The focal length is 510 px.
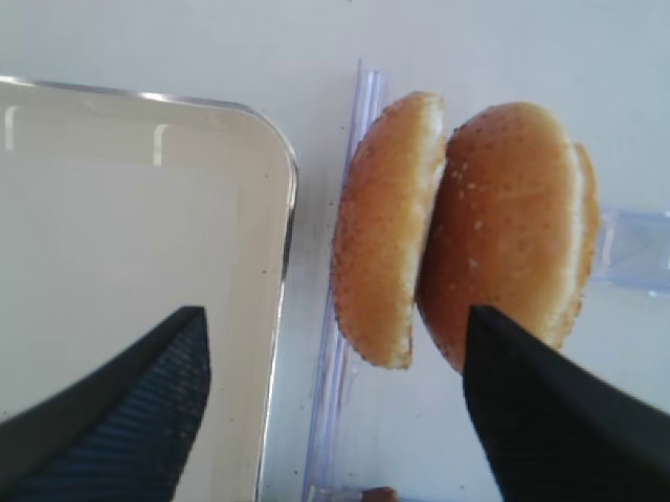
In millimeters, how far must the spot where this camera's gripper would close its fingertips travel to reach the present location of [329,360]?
126

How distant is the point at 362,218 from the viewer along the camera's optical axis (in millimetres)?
139

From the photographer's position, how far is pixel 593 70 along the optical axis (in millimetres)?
221

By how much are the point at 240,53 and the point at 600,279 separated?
19.0 cm

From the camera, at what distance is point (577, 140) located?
0.23m

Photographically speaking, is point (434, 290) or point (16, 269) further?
point (16, 269)

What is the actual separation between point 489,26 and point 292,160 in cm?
10.2

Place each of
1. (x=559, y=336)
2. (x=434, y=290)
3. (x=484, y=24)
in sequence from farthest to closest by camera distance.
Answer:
1. (x=484, y=24)
2. (x=434, y=290)
3. (x=559, y=336)

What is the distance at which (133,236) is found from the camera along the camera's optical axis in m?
0.24

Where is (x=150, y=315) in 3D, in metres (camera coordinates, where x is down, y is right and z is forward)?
(0.038, -0.088, 0.241)

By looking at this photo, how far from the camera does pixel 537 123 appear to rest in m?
0.15

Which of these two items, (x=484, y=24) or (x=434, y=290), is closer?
(x=434, y=290)

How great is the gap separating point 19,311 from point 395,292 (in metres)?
0.20

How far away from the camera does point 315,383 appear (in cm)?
24.5

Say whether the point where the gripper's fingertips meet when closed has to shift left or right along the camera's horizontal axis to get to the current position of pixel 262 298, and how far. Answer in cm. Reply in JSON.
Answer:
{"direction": "left", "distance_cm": 3.5}

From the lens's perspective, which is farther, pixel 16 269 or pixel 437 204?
pixel 16 269

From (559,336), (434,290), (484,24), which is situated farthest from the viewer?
(484,24)

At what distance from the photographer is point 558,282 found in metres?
0.13

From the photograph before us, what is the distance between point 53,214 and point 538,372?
8.81 inches

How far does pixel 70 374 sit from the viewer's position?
245 mm

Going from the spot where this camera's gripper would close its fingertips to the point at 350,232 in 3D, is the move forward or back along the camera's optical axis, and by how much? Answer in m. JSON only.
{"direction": "forward", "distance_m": 0.021}

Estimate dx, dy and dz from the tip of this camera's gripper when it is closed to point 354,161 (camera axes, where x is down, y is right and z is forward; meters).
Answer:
(-0.048, 0.005, 0.034)

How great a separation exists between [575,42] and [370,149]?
0.426 ft

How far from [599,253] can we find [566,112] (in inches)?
2.54

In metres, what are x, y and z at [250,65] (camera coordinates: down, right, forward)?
(-0.075, -0.039, 0.227)

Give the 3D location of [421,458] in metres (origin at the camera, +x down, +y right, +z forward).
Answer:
(0.108, 0.040, 0.247)

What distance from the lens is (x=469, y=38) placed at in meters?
0.22
